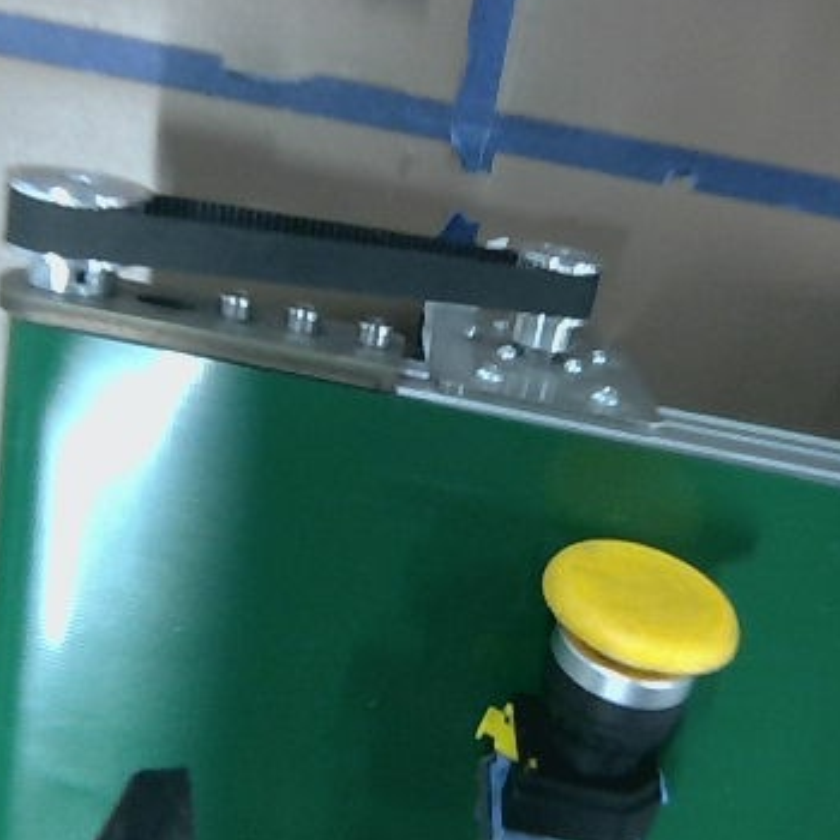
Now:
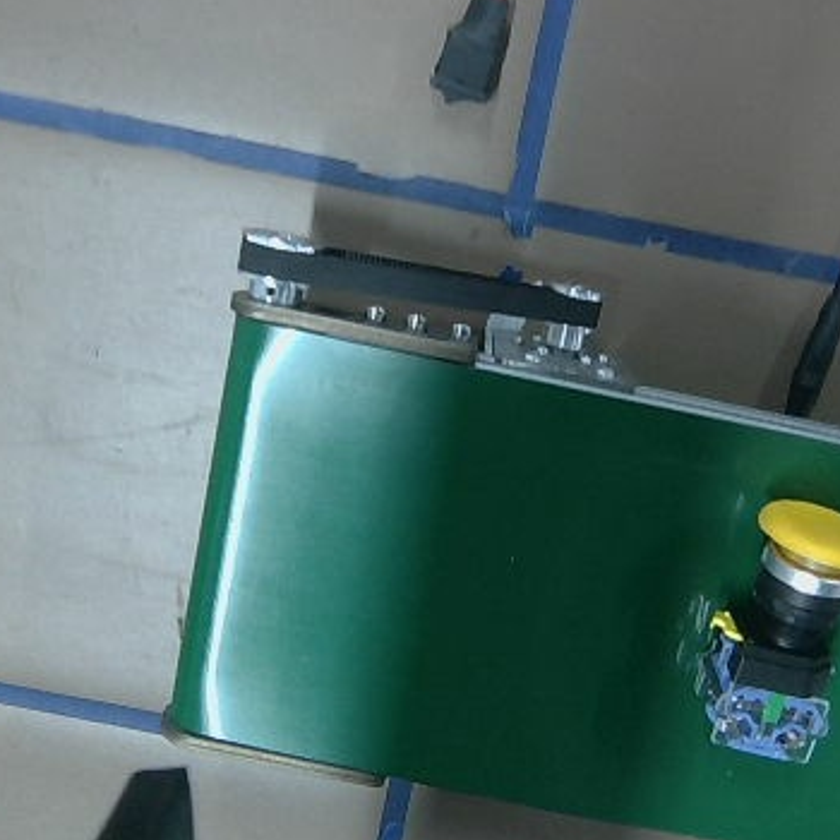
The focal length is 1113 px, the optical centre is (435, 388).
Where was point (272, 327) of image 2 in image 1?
[60, 334]
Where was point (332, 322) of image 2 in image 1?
[151, 325]
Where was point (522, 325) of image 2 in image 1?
[473, 315]
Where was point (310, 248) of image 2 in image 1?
[122, 201]
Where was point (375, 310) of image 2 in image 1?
[233, 301]
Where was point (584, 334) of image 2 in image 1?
[570, 328]
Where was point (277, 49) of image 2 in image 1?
out of view
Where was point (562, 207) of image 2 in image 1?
[539, 124]
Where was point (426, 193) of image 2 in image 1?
[329, 102]
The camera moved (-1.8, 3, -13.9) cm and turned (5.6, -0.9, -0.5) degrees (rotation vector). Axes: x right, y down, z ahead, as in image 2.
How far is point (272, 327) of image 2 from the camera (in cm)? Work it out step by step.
Same point in image 1: (60, 334)
Lens distortion: small
Corrected for the turn = (60, 334) rotated by (-5.6, 0.9, 0.5) degrees = (79, 440)
Parallax in x = 79 - 272 = -193 px
Pixels from centre = 79 - 435 = -356 px
Depth = (focal length * move right - pixels from centre * move ahead) / parallax = (1113 * (-1.8) - (-356) * (-13.9)) / (-193) = (-2003.4 - 4948.4) / (-193) = -6951.8 / (-193) = 36.0 cm
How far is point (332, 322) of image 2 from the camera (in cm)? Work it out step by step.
Same point in image 1: (151, 325)
Lens distortion: small
Corrected for the turn = (151, 325) rotated by (-5.6, 0.9, 0.5) degrees = (170, 432)
Parallax in x = 170 - 332 = -162 px
Pixels from centre = 170 - 435 = -265 px
Depth = (focal length * move right - pixels from centre * move ahead) / parallax = (1113 * (-1.8) - (-265) * (-13.9)) / (-162) = (-2003.4 - 3683.5) / (-162) = -5686.9 / (-162) = 35.1 cm
